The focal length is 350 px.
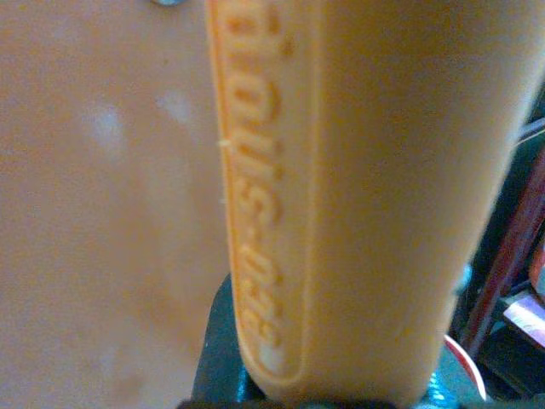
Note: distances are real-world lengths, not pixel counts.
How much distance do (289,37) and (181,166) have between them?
412 mm

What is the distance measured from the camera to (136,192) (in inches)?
16.86

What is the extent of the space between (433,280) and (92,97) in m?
0.388

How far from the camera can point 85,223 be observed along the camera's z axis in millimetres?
416

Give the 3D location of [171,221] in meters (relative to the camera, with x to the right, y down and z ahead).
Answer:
(-0.140, 0.023, 0.470)

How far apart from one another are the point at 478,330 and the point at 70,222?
83.2 centimetres

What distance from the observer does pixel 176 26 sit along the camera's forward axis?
35.7 cm

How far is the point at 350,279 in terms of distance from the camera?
0.180ft

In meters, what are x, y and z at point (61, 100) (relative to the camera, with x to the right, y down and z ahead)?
(-0.214, -0.103, 0.345)

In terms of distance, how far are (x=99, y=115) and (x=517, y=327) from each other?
2.602ft

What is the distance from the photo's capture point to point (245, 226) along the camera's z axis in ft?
0.203

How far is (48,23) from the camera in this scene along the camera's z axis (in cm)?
31.2

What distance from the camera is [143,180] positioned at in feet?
1.393

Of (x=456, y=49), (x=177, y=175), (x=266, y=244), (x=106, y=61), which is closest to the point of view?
(x=456, y=49)

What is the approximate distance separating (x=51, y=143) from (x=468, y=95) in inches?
16.13

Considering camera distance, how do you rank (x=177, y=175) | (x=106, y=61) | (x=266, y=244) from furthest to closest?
(x=177, y=175)
(x=106, y=61)
(x=266, y=244)

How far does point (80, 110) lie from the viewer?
35.6 centimetres

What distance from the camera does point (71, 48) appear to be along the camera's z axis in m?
0.328

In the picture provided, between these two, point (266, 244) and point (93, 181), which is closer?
point (266, 244)

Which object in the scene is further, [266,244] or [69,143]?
[69,143]

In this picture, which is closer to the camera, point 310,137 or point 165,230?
point 310,137

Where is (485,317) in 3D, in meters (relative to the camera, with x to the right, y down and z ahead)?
(0.456, 0.246, 0.747)
